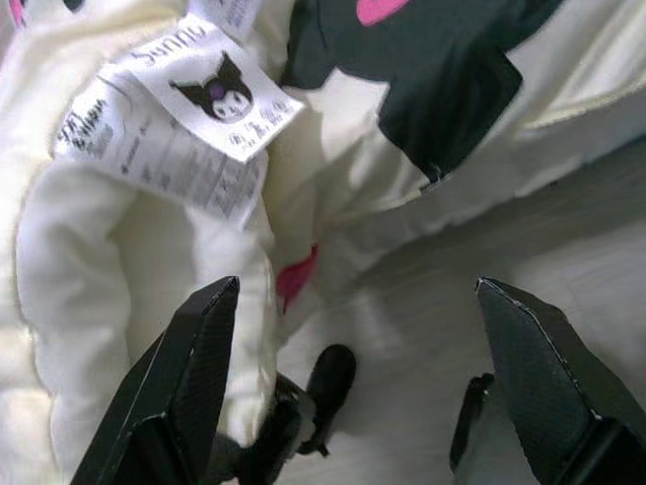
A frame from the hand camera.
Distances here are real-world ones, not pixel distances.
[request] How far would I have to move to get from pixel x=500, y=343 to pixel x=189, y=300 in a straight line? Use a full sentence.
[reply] As the crow flies, pixel x=500, y=343 to pixel x=189, y=300 is 7.6 cm.
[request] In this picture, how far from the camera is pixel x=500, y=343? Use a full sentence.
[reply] The z-distance from the camera to pixel x=500, y=343 is 10.0 cm.
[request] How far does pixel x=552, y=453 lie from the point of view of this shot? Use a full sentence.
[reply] Pixel x=552, y=453 lies at roughly 7.7 cm from the camera.
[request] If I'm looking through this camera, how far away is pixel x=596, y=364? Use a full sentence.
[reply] The distance from the camera to pixel x=596, y=364 comes out to 7.5 cm.
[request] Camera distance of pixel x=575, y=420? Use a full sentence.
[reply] The camera sees pixel x=575, y=420 at a depth of 7.1 cm.
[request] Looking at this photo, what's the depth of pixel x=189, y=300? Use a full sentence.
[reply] The distance between the lens and pixel x=189, y=300 is 9.7 cm.
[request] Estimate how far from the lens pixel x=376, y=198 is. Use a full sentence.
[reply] Pixel x=376, y=198 sits 28.1 cm from the camera.
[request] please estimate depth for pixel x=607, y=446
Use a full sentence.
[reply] The distance from the camera to pixel x=607, y=446 comes out to 6.7 cm.
